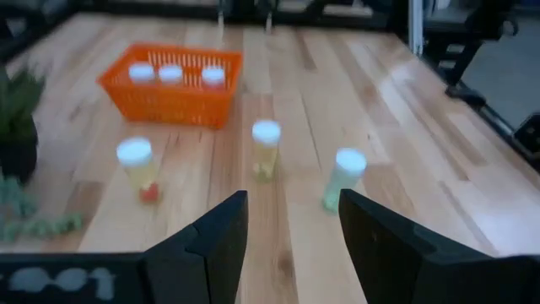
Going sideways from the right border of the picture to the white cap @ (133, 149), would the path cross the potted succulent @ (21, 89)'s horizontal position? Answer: no
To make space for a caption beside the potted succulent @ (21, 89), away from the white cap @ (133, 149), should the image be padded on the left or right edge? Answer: left
